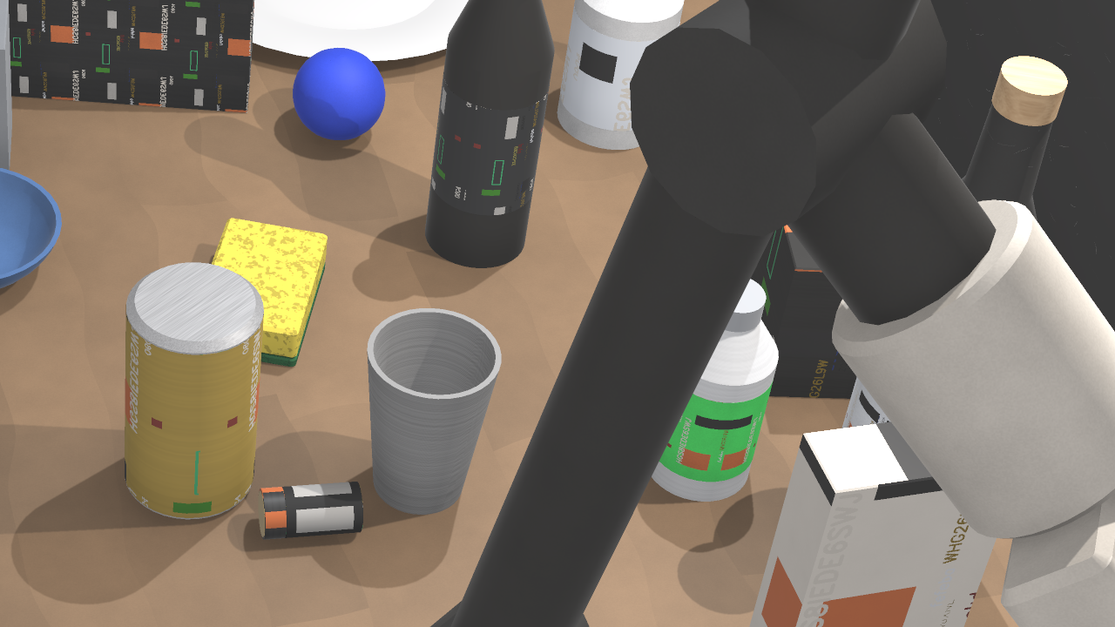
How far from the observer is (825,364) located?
128.3 cm

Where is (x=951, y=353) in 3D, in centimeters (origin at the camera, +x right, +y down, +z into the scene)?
(11.1, 1.1, 64.7)

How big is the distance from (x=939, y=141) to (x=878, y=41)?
125.7 cm

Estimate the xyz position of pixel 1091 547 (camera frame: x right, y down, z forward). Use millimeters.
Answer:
(152, 66, 653)

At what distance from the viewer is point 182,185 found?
1.37 m

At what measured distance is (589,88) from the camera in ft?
4.69

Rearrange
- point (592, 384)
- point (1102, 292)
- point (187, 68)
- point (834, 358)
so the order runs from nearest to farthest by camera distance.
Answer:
point (592, 384), point (834, 358), point (187, 68), point (1102, 292)

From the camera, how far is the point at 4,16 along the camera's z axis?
1319mm

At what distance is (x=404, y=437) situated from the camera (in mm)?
1150

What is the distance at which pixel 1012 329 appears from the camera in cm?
64.7

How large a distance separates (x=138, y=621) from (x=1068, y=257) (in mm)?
841

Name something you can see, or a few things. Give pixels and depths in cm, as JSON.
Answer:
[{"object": "bottle", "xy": [724, 410], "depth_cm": 118.3}, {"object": "can", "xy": [192, 389], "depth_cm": 110.5}]

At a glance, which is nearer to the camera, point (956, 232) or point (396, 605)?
point (956, 232)

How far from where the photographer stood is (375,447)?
3.860 feet

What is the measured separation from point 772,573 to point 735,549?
0.14 metres

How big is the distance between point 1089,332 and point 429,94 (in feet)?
2.81

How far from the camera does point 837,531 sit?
101.0cm

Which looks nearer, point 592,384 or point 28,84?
point 592,384
